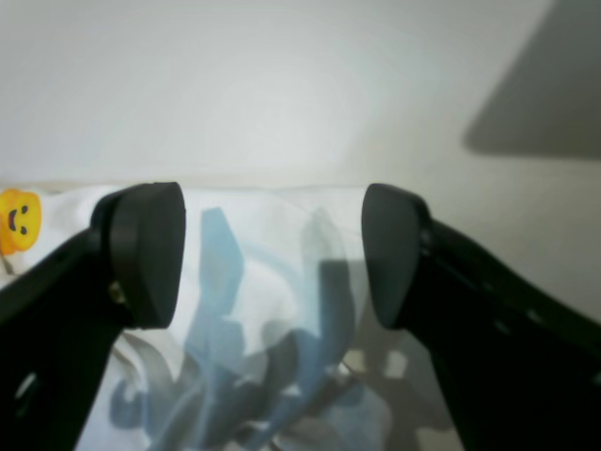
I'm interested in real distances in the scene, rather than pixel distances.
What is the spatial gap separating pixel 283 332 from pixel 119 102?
0.480 feet

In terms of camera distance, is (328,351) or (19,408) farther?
(328,351)

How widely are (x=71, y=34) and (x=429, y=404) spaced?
0.27m

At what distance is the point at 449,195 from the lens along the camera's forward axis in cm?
16.4

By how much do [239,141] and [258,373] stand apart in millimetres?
112

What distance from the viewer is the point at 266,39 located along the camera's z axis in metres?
0.17

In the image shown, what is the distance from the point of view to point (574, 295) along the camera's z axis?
6.26 inches

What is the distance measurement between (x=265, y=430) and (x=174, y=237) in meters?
0.12

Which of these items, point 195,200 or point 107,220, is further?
point 195,200

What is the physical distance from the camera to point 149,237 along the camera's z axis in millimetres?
80

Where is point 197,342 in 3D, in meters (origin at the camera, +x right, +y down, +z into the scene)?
(-0.049, 0.056, 0.161)

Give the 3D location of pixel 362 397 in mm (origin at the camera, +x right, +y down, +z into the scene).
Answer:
(30, 83, 165)

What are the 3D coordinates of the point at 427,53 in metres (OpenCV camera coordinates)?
(0.059, -0.080, 0.162)

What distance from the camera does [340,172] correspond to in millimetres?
169

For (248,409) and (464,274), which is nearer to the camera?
(464,274)

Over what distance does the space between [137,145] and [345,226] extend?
0.12 m

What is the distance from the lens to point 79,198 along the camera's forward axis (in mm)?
177

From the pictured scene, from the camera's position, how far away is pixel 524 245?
6.35 inches

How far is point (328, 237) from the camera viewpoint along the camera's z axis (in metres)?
0.15

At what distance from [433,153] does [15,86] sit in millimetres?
226

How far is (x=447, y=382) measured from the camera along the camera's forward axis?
0.07 m
